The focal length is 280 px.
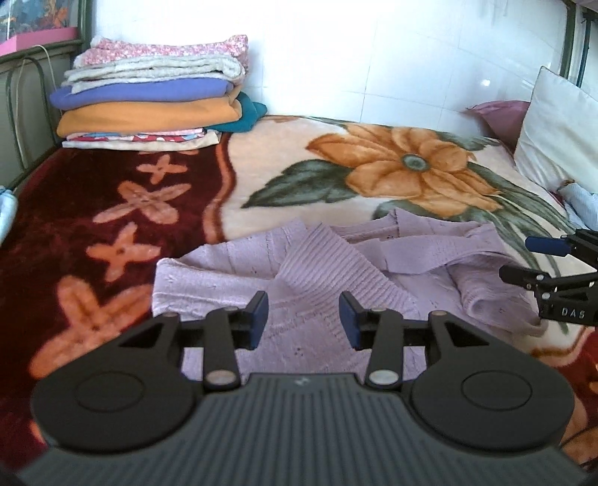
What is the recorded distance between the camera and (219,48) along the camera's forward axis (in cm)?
53.2

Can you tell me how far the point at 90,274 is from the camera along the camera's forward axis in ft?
0.84

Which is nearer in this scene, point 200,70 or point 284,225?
point 284,225

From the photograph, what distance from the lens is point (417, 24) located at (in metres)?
0.66

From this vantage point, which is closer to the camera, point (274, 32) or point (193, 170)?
point (193, 170)

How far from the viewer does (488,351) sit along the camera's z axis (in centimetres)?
6.0

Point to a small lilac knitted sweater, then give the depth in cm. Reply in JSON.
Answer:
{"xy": [299, 269], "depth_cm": 28.2}

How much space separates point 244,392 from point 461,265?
0.30m

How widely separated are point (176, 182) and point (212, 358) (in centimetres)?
46.2

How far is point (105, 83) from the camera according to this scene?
431 millimetres

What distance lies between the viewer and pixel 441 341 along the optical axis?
72 mm

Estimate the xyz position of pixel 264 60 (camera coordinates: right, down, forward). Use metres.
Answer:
(-0.113, -0.494, 0.697)

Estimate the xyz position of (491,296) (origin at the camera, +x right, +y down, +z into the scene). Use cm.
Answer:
(19.5, 6.9, 23.5)

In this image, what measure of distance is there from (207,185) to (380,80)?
66.4 cm

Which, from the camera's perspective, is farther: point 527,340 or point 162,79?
point 162,79

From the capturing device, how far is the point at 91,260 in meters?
0.27

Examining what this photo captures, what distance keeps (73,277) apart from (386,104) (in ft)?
3.13

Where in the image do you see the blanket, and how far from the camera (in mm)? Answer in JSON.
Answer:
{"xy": [392, 168], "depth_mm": 600}

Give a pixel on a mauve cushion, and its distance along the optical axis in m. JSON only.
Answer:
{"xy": [501, 116], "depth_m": 0.732}

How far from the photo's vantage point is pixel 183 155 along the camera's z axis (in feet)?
1.74

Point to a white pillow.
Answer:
(561, 138)
